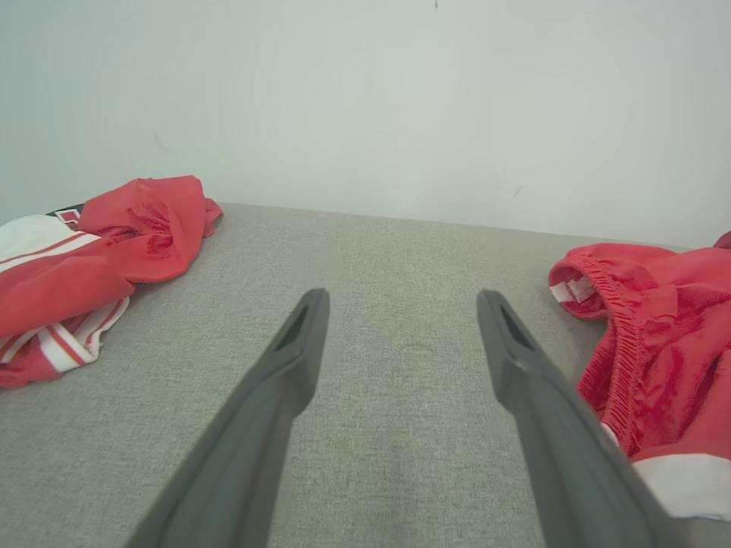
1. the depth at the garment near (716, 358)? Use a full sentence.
The garment near (716, 358) is at a depth of 23cm.
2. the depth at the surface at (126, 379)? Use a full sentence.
The surface at (126, 379) is at a depth of 23cm.
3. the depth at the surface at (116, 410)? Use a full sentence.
The surface at (116, 410) is at a depth of 21cm.
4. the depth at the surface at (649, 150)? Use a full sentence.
The surface at (649, 150) is at a depth of 57cm.
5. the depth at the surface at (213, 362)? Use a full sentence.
The surface at (213, 362) is at a depth of 24cm.
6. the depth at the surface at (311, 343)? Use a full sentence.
The surface at (311, 343) is at a depth of 9cm.
